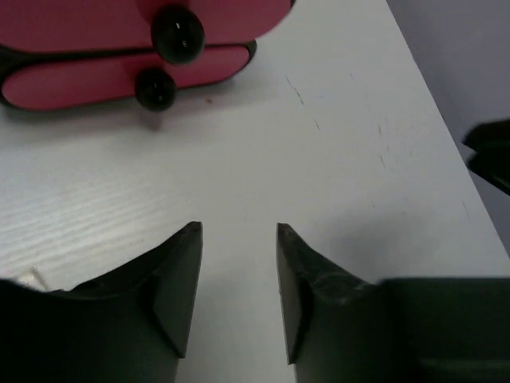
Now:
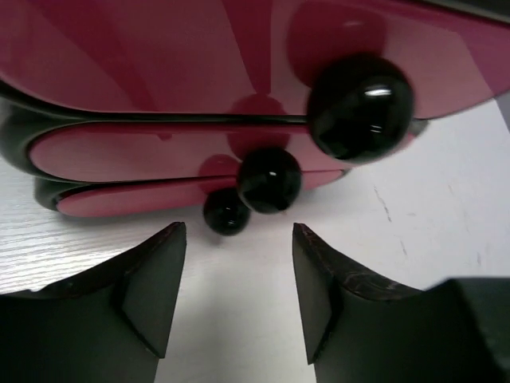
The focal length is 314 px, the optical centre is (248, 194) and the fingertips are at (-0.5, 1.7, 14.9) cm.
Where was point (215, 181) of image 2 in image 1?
[139, 57]
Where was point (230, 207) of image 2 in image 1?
[157, 84]
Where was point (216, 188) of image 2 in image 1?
[142, 68]
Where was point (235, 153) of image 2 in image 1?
[144, 18]
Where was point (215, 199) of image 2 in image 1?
[143, 79]
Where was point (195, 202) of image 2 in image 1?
[128, 90]
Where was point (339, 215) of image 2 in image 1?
[257, 100]
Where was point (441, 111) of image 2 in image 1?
out of view
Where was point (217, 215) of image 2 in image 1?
[148, 95]
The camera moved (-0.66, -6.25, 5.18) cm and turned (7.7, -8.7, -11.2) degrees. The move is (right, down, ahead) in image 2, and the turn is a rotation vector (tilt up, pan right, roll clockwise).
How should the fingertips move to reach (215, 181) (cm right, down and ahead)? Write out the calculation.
In image 1: (139, 57)
Lens distortion: small
With the camera's turn undone = (139, 57) rotated by (-7.7, 8.7, 11.2) degrees = (216, 96)
Shift in y = 96 − 181 = -85 px
Pixels from centre = 96 − 194 = -98 px
Depth = (focal length × move down − pixels from centre × move ahead) / shift = (314 × (-6.25) − (-98) × 5.18) / (-85) = (-1962.5 − (-507.64)) / (-85) = -1454.86 / (-85) = 17.1 cm
Right of the camera = (x − centre x) × depth / focal length = (215 − 248) × 17.1 / 314 = -1.8 cm
Down from the camera = (y − centre y) × depth / focal length = (181 − 194) × 17.1 / 314 = -0.7 cm
Offset = (right, down, depth) − fingertips = (-1.8, -0.7, 17.1) − (-0.5, 1.7, 14.9) = (-1.3, -2.4, 2.2) cm
If I closed now, would that point be between the fingertips? no
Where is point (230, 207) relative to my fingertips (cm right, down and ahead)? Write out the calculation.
In image 1: (157, 84)
Lens distortion: small
With the camera's turn undone = (157, 84) rotated by (-7.7, 8.7, 11.2) degrees = (227, 122)
Shift in y = 122 − 207 = -85 px
Pixels from centre = 122 − 194 = -72 px
Depth = (focal length × move down − pixels from centre × move ahead) / shift = (314 × (-6.25) − (-72) × 5.18) / (-85) = (-1962.5 − (-372.96)) / (-85) = -1589.54 / (-85) = 18.7 cm
Right of the camera = (x − centre x) × depth / focal length = (230 − 248) × 18.7 / 314 = -1.1 cm
Down from the camera = (y − centre y) × depth / focal length = (207 − 194) × 18.7 / 314 = 0.8 cm
Offset = (right, down, depth) − fingertips = (-1.1, 0.8, 18.7) − (-0.5, 1.7, 14.9) = (-0.6, -0.9, 3.8) cm
If I closed now, would that point be between the fingertips? no
